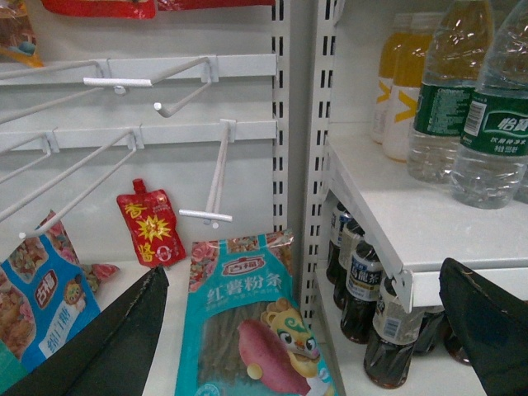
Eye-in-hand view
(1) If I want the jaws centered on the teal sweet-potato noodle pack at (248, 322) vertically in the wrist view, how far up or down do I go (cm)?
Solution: down by 30
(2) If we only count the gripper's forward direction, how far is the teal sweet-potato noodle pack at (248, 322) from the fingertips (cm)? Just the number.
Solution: 24
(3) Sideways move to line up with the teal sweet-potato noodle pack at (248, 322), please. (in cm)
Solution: left by 4
